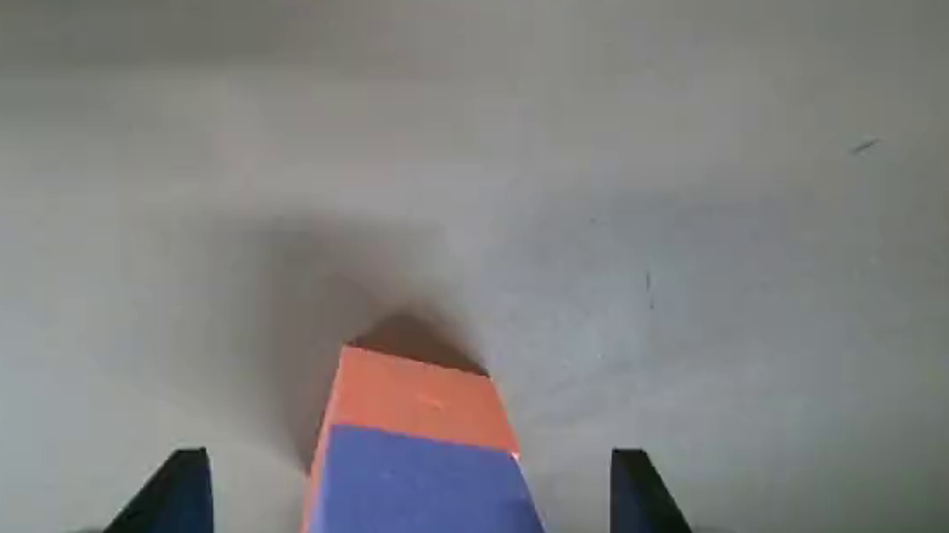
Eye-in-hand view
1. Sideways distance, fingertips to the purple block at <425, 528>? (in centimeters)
It's 0.2 cm right.
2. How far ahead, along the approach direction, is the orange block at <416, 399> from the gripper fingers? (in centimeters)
7.3 cm or so.
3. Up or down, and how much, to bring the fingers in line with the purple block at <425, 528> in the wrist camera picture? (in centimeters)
2.0 cm down.
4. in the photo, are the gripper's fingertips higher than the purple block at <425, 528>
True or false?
True.
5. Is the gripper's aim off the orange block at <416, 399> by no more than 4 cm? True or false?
true
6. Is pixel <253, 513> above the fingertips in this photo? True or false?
False.
